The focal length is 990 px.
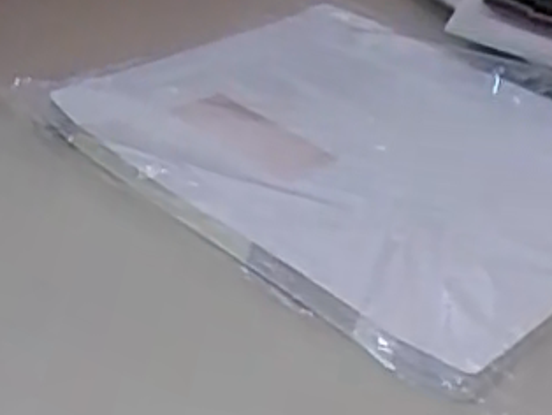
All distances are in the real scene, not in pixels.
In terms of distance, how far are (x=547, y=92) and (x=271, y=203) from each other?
264mm

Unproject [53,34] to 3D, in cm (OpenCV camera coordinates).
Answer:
(-25.5, -19.9, 111.7)

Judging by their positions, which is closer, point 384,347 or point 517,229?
point 384,347

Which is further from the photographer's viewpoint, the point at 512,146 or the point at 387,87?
the point at 387,87

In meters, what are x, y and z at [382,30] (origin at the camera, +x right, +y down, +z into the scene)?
(0.096, -0.160, 0.896)

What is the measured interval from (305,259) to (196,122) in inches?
7.43

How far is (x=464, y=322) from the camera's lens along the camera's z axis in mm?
559

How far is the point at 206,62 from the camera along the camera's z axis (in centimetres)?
82.8

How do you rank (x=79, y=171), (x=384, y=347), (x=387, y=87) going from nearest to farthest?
(x=384, y=347) → (x=79, y=171) → (x=387, y=87)

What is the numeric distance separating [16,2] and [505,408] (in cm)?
80.8

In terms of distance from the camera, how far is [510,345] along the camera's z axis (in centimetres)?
54.8

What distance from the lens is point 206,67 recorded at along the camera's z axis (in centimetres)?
82.4

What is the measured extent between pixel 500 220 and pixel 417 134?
5.48 inches

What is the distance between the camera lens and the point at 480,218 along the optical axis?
657 millimetres

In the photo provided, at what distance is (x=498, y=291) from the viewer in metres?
0.58

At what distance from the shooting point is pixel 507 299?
0.58 m

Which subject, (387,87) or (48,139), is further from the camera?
(387,87)

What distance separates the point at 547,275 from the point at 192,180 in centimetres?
23.6

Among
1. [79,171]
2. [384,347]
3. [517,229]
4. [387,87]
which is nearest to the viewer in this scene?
[384,347]

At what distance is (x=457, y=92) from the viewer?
0.83m

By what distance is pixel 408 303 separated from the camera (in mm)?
576

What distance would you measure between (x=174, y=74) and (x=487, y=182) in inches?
10.98

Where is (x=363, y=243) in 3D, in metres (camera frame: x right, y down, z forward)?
(0.054, 0.022, 0.616)
